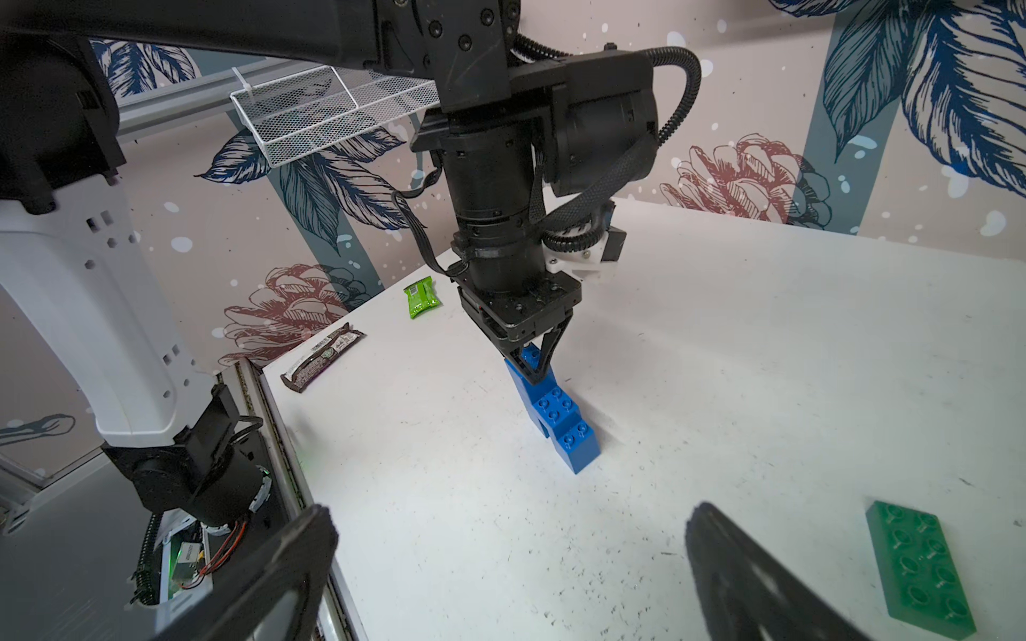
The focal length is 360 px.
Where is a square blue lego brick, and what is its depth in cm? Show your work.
Position in the image: (578, 444)
Edge pixels: (562, 457), (596, 435)
Size in the image = √((596 − 562)² + (457 − 435)²) = 40 px
Actual size ≈ 3.6 cm
Distance = focal length × actual size ÷ size in the image = 360 × 3.6 ÷ 40 = 32.4 cm
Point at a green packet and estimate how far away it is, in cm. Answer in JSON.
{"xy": [422, 297], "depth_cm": 62.5}
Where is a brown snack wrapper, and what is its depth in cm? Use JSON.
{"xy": [329, 348], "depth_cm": 57.5}
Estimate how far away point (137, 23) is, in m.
0.158
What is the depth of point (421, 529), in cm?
34.1
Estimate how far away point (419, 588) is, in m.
0.305
